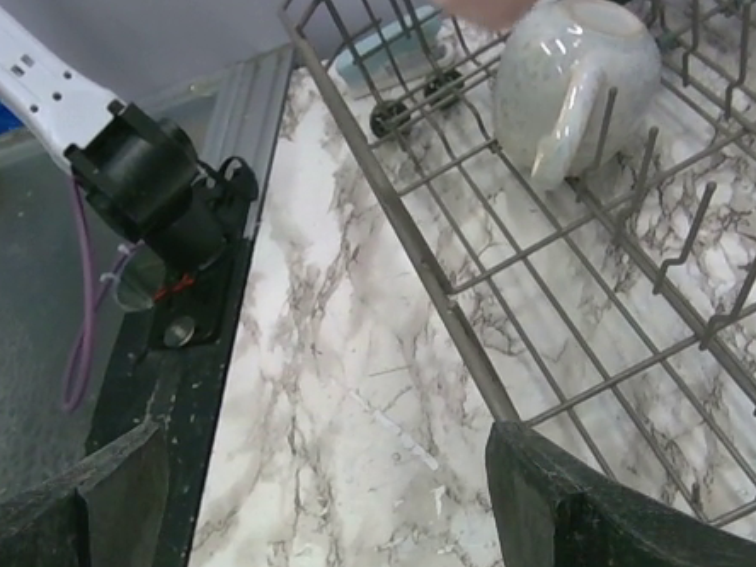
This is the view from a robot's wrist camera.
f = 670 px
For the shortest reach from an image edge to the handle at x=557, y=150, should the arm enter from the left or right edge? right
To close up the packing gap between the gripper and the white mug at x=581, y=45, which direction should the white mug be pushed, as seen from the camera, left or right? left
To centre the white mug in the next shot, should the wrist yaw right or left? right
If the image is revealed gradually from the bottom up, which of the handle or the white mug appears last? the white mug
